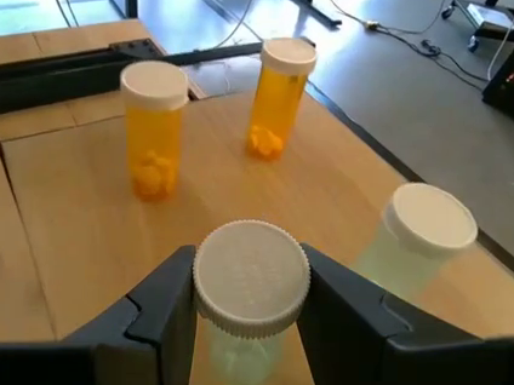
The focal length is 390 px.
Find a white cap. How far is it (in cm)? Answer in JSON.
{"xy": [250, 264], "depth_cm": 8.9}
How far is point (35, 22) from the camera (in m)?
2.305
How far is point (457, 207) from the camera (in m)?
0.123
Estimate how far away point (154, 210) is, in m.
0.187
